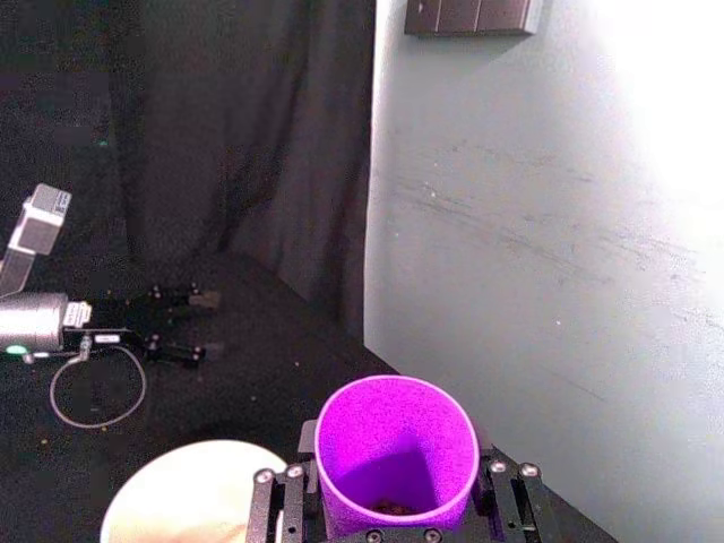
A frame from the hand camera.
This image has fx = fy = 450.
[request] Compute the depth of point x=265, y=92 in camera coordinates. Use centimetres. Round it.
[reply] 88
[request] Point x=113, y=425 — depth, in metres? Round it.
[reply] 0.47
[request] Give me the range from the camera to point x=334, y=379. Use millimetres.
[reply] 599
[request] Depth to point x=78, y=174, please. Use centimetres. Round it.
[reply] 76
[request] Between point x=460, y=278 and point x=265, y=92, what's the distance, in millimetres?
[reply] 540
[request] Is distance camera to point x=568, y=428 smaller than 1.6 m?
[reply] yes
